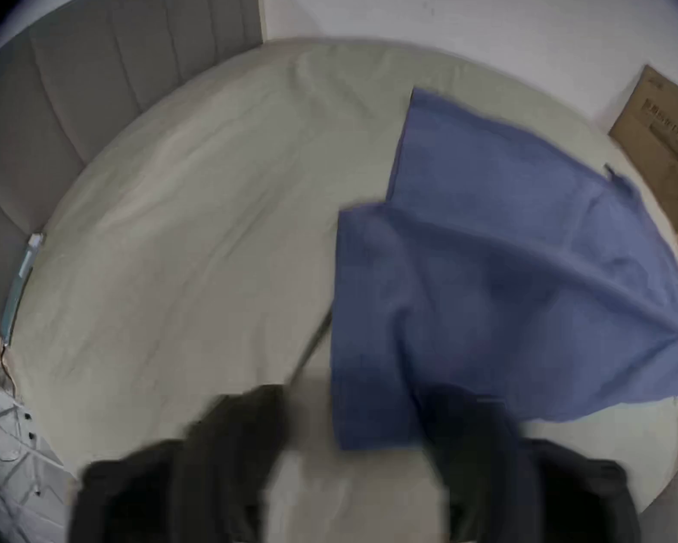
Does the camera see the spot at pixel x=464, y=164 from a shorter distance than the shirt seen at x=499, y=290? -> No.
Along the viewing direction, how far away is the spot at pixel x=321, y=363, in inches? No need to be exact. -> 4 inches.
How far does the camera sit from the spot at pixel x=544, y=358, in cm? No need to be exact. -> 11 centimeters.
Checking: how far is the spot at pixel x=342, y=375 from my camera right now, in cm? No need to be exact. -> 11 centimeters.
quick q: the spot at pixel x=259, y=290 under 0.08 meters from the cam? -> No.
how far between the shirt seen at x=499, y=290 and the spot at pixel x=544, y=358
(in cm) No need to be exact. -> 5 centimeters.
